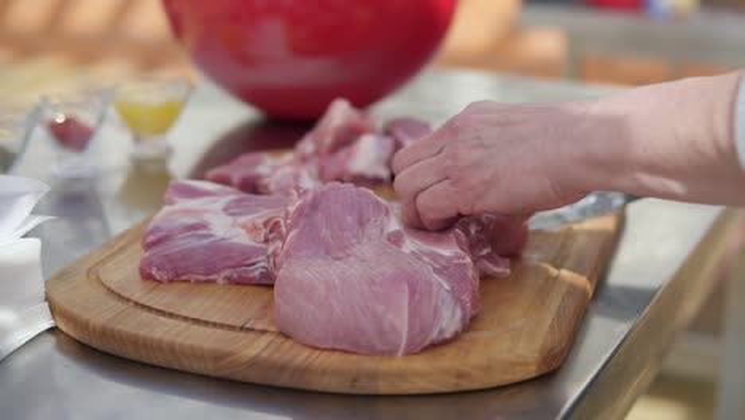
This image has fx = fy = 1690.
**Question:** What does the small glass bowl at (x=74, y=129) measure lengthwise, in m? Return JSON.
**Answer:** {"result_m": 0.07}

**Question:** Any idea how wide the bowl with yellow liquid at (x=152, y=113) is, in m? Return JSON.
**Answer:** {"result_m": 0.07}

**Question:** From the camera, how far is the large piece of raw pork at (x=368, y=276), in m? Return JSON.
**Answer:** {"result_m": 1.10}

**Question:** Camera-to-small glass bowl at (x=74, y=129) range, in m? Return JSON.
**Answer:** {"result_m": 1.44}

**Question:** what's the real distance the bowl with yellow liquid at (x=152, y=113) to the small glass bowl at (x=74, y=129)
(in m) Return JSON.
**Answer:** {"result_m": 0.08}

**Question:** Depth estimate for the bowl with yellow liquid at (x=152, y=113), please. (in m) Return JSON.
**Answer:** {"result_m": 1.49}

